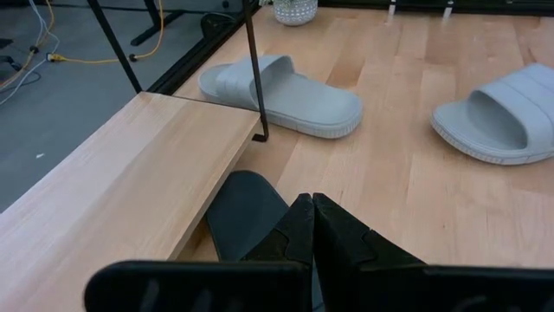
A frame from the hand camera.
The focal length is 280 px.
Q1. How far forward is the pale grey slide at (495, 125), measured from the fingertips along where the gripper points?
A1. 21.8 centimetres more.

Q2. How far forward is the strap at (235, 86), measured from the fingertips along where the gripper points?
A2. 29.6 centimetres more.

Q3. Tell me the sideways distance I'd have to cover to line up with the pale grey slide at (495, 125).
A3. 23.8 centimetres right to line up with the pale grey slide at (495, 125).

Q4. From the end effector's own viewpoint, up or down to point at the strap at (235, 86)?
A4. Up, as the camera sees it.

